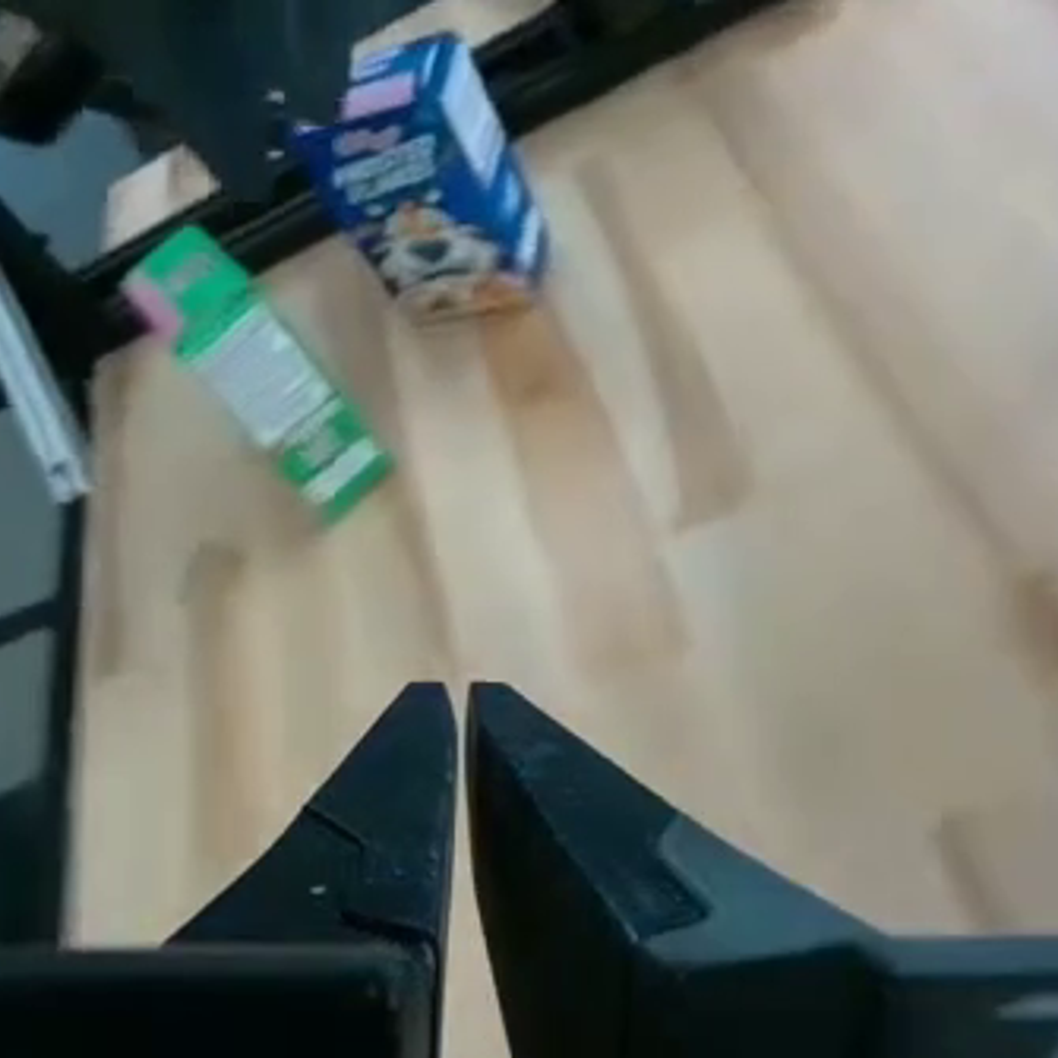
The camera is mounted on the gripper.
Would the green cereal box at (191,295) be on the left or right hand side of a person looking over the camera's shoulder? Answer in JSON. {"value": "left"}
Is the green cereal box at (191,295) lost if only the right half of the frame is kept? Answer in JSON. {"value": "yes"}
